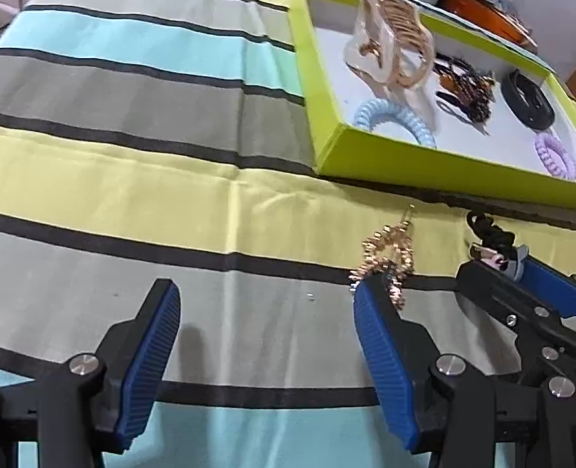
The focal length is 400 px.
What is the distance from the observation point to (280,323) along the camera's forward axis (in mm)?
148

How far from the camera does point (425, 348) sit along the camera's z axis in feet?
0.30

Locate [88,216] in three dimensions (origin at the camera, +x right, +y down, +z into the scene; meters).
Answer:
(-0.078, -0.005, 0.142)

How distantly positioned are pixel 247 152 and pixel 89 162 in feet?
0.24

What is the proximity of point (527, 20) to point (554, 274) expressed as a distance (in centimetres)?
143.7

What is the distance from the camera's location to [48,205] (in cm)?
13.8

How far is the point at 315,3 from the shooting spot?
9.70 inches

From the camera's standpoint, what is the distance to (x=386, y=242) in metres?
0.18

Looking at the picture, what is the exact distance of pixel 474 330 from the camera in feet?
0.57

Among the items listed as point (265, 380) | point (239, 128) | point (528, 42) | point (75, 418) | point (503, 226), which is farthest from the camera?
point (528, 42)

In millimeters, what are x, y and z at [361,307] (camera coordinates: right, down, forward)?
(22, 23, 118)

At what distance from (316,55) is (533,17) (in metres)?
1.43

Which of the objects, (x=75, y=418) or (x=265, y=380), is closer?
(x=75, y=418)

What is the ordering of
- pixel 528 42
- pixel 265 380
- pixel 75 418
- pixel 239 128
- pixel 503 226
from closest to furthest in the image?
pixel 75 418 → pixel 265 380 → pixel 239 128 → pixel 503 226 → pixel 528 42

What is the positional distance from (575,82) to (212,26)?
4.773 ft

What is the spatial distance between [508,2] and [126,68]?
4.513 feet

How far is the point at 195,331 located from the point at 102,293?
3.6 cm

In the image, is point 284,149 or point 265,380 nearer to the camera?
point 265,380

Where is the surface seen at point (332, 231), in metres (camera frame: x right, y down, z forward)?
(0.020, -0.001, 0.176)

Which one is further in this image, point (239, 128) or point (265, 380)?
point (239, 128)

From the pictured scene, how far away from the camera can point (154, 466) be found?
0.11 m

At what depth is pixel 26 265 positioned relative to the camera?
4.91 inches

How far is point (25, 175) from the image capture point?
140 millimetres
